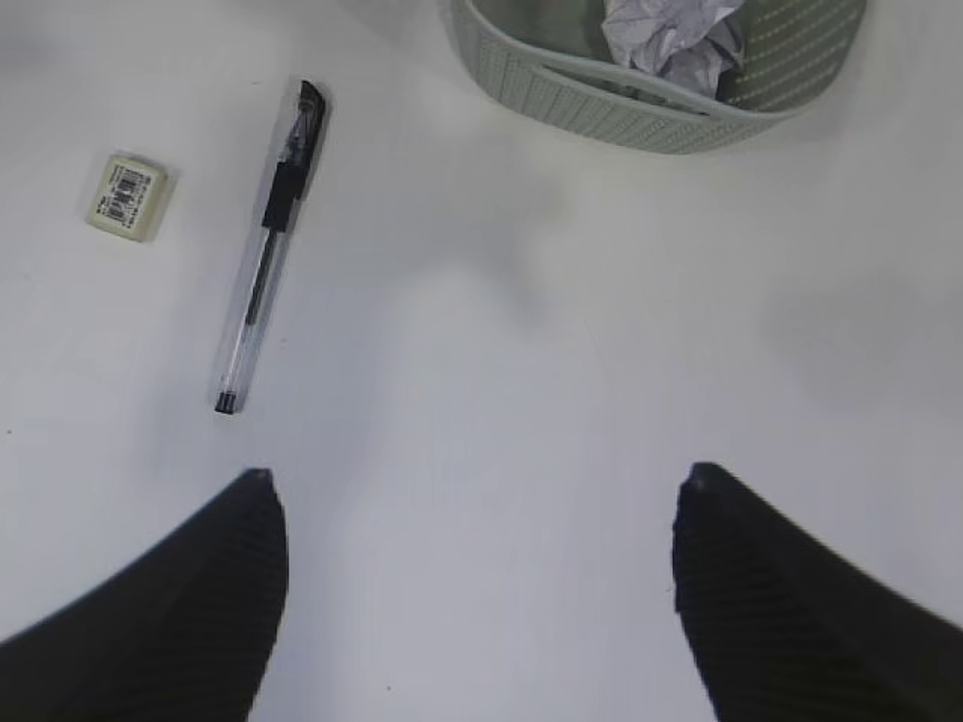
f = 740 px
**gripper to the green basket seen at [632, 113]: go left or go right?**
I'm going with right.

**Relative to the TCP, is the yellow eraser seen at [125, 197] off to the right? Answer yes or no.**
no

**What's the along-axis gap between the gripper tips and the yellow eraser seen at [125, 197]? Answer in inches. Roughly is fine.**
Looks like 8 inches.

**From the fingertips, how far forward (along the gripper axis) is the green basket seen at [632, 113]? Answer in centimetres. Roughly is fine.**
19 centimetres forward.

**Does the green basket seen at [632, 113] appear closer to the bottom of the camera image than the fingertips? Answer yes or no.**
No.

